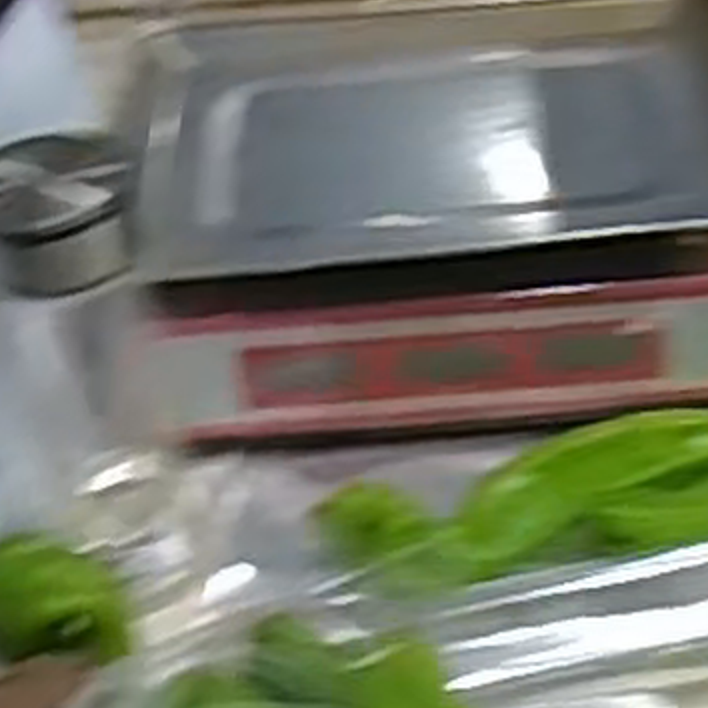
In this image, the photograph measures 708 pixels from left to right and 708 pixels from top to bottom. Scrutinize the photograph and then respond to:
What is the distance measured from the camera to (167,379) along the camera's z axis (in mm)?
758

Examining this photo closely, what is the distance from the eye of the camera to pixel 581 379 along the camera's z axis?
2.538ft

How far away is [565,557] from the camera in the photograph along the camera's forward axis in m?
0.682

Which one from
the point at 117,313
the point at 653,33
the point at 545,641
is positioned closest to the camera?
the point at 545,641

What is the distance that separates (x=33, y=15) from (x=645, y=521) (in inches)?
14.66

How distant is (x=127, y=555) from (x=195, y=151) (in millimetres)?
218

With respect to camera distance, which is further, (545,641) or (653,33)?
(653,33)

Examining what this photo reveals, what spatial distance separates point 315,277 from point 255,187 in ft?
0.249

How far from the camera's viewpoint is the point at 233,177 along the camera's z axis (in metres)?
0.819

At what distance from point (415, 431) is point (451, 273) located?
0.085m

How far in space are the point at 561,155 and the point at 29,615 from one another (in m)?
0.349

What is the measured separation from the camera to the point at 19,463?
70.5 centimetres

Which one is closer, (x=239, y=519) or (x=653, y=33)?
(x=239, y=519)

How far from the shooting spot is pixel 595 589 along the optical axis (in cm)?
66.7

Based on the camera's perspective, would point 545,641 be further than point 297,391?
No

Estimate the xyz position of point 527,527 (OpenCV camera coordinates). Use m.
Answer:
(0.078, 0.077, 0.703)

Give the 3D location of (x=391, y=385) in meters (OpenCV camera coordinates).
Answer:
(0.019, 0.015, 0.784)

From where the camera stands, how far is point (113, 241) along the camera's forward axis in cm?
61.7

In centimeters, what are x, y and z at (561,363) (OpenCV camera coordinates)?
(10.3, 0.4, 77.5)

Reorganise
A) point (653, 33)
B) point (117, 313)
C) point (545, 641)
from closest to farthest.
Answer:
point (545, 641) → point (117, 313) → point (653, 33)

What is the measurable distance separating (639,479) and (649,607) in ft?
0.256

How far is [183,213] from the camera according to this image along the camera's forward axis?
0.802m

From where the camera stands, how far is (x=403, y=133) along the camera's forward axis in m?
0.836
